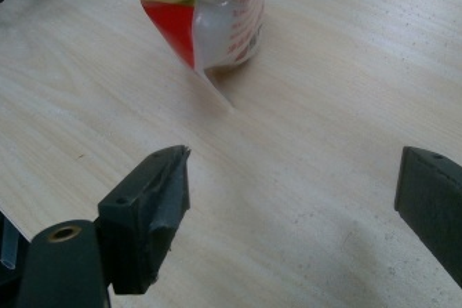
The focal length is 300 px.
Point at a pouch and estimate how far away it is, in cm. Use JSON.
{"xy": [207, 18], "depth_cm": 12.1}
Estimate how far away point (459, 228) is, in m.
0.072
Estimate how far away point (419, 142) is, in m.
0.150
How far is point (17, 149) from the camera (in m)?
0.153
